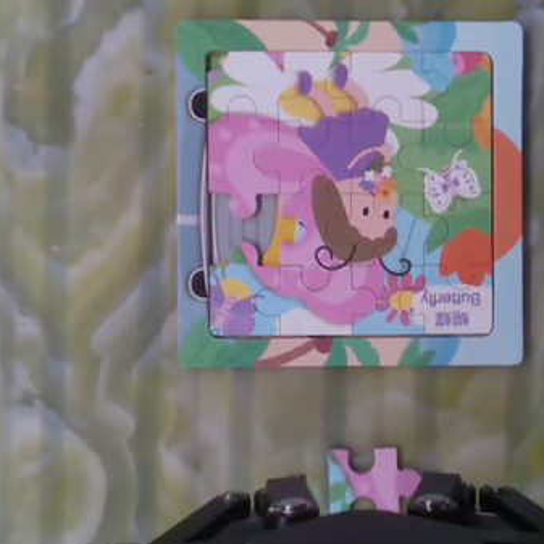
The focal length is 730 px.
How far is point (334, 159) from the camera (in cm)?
30.9
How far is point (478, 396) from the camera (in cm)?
31.5
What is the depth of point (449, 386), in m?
0.315
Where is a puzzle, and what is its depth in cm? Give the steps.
Pixel: (351, 138)
Endpoints: (179, 193), (520, 193)
Size in pixels = 520 - 179 = 341 px
True size ≈ 14.5 cm
Depth = focal length * true size / size in pixels = 730 * 14.5 / 341 = 31.0 cm
